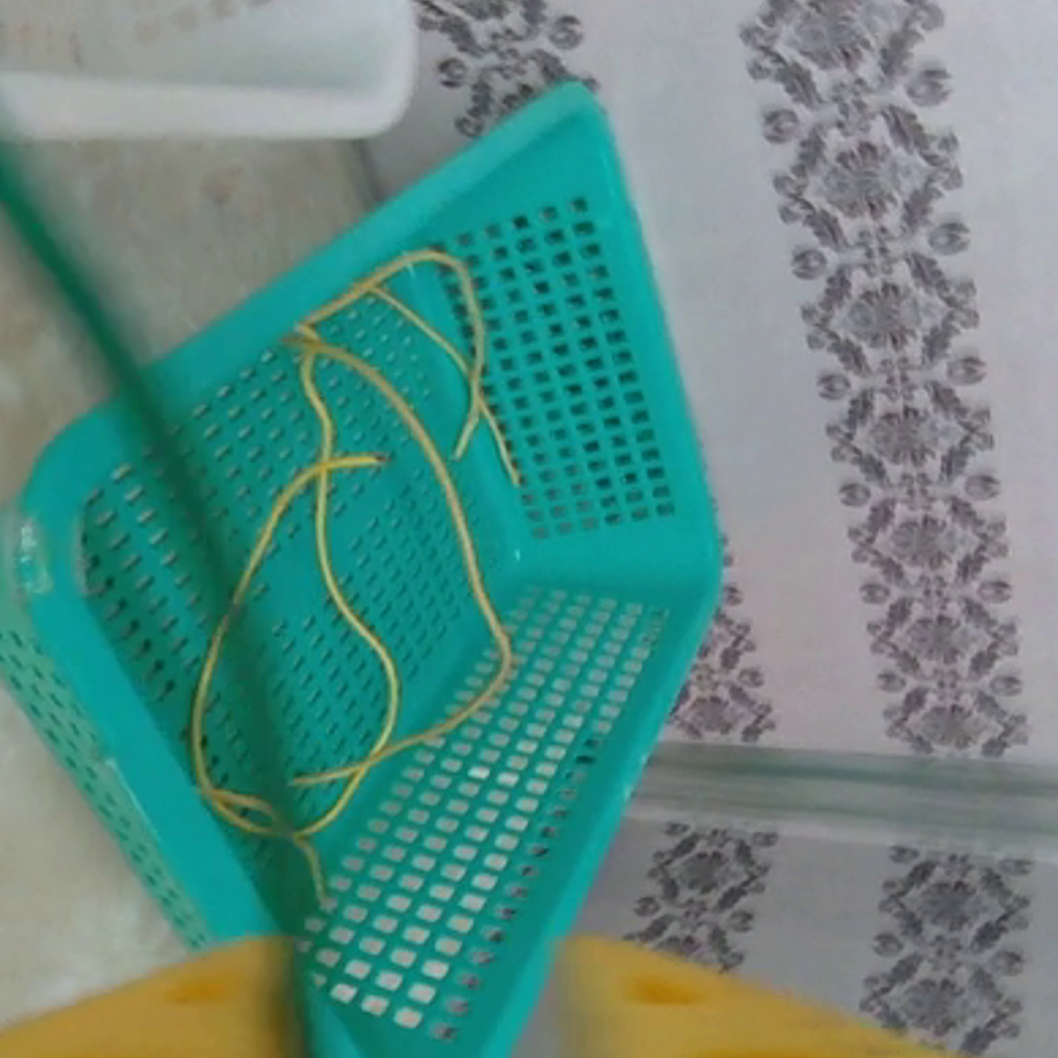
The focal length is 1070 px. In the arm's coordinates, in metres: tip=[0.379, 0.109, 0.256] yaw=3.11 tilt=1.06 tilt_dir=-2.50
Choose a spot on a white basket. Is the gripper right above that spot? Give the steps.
White basket: pixel (101, 25)
Where the gripper would land: left of the picture
Error right in the picture ≈ 0.127 m
Error up in the picture ≈ 0.253 m
Picture right, in the arm's axes = (cos(yaw), sin(yaw)) = (cos(3.11), sin(3.11)) = (-1.000, 0.032)
Picture up, in the arm's axes = (-sin(yaw), cos(yaw)) = (-0.032, -1.000)
Move = error right × picture right + error up × picture up = 0.127 × (-1.000, 0.032) + 0.253 × (-0.032, -1.000) = (-0.135, -0.249) m
New position = tip + move = (0.379, 0.109) + (-0.135, -0.249) = (0.244, -0.140) m
Distance to move = √((-0.135)² + (-0.249)²) = 0.283 m
Lined up (within 0.02 m)? 0.283 ≥ 0.02, so no
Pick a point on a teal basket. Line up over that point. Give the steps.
Teal basket: pixel (463, 855)
Where the gripper would land: left of the picture
Error right in the picture ≈ 0.293 m
Error up in the picture ≈ -0.031 m
Picture right, in the arm's axes = (cos(yaw), sin(yaw)) = (cos(3.11), sin(3.11)) = (-1.000, 0.032)
Picture up, in the arm's axes = (-sin(yaw), cos(yaw)) = (-0.032, -1.000)
Move = error right × picture right + error up × picture up = 0.293 × (-1.000, 0.032) + (-0.031) × (-0.032, -1.000) = (-0.292, 0.040) m
New position = tip + move = (0.379, 0.109) + (-0.292, 0.040) = (0.087, 0.149) m
Distance to move = √((-0.292)² + 0.040²) = 0.295 m
Already lined up (within 0.02 m)? 0.295 ≥ 0.02, so no
